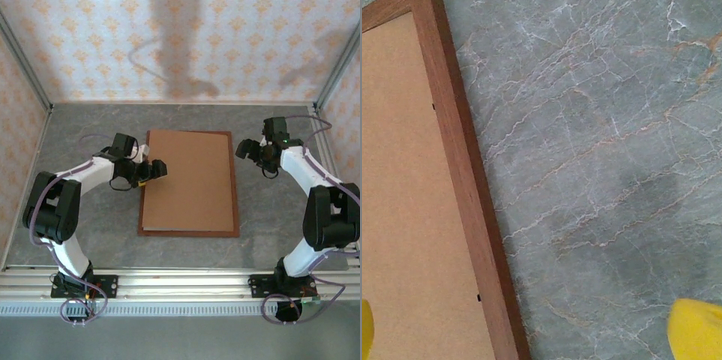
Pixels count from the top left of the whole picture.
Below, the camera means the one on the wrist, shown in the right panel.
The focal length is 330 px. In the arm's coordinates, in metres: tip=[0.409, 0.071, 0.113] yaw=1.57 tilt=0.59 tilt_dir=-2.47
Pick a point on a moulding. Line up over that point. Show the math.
Moulding: pixel (468, 187)
Where the gripper would land: (586, 255)
Offset right in the picture ≈ -0.069 m
Offset up in the picture ≈ 0.038 m
Picture right, in the arm's axes = (cos(yaw), sin(yaw)) = (cos(1.57), sin(1.57)) = (0.001, 1.000)
Picture up, in the arm's axes = (-sin(yaw), cos(yaw)) = (-1.000, 0.001)
Move = offset right * picture right + offset up * picture up = -0.069 * (0.001, 1.000) + 0.038 * (-1.000, 0.001) = (-0.038, -0.069) m
Goal = tip + move = (0.409, 0.071) + (-0.038, -0.069) = (0.371, 0.002) m
Length of the move = sqrt((-0.038)^2 + (-0.069)^2) = 0.079 m
Lined up before the move (within 0.02 m)? 0.079 >= 0.02, so no
